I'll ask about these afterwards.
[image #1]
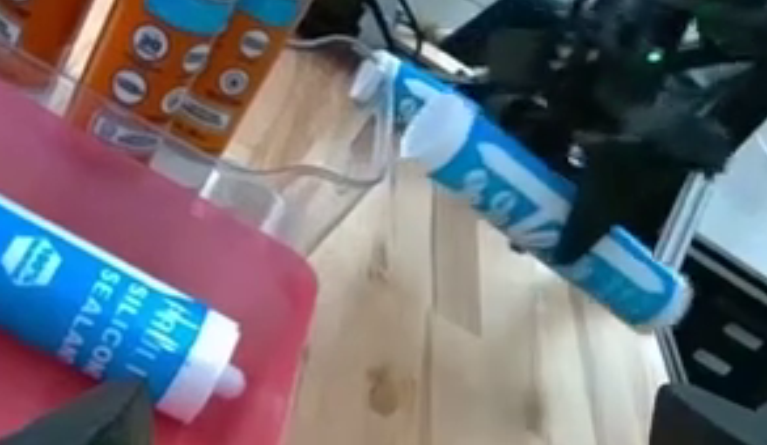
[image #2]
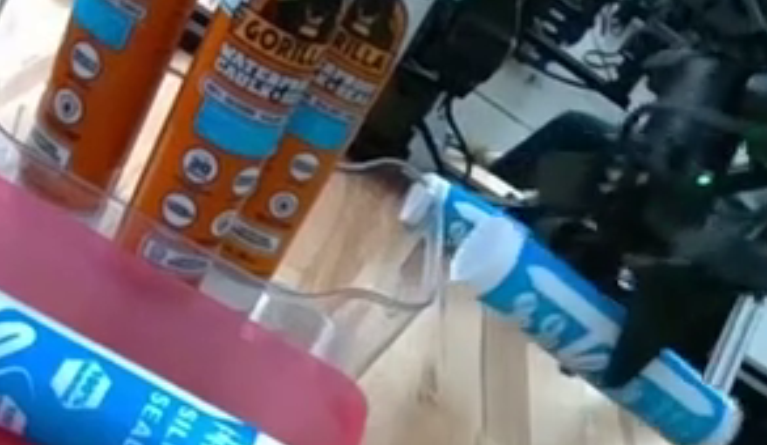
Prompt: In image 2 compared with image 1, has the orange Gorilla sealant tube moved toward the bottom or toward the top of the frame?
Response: toward the bottom

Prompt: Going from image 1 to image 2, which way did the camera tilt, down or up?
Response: up

